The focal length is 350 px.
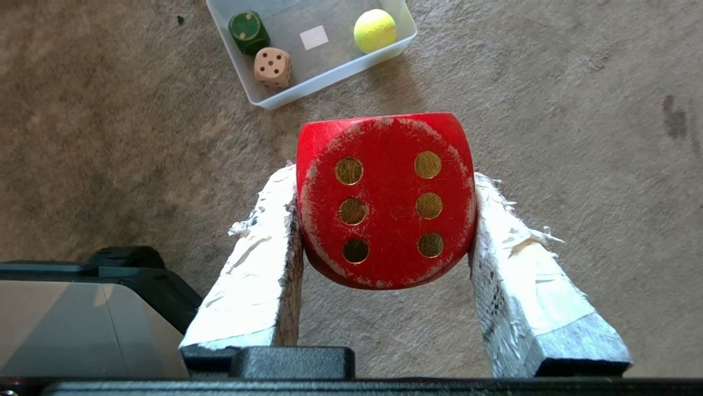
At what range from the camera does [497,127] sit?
1.941 feet

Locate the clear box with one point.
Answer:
[330, 71]

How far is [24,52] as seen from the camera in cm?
59.0

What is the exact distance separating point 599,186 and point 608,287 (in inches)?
6.87

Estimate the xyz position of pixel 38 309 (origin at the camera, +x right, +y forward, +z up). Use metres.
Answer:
(-0.296, 0.332, -0.102)

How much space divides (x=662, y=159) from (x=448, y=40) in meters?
0.422

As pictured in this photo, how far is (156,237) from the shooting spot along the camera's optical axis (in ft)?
1.921

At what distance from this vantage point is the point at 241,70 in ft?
1.760

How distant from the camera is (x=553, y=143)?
593mm

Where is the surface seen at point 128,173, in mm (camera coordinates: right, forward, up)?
(-372, 587, 47)

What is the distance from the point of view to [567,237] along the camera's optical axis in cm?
59.4

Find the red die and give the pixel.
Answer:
[385, 201]

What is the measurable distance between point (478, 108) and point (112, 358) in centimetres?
59.7

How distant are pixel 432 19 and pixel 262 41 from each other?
287 mm

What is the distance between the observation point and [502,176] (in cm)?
58.9

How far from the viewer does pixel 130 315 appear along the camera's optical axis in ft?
1.108
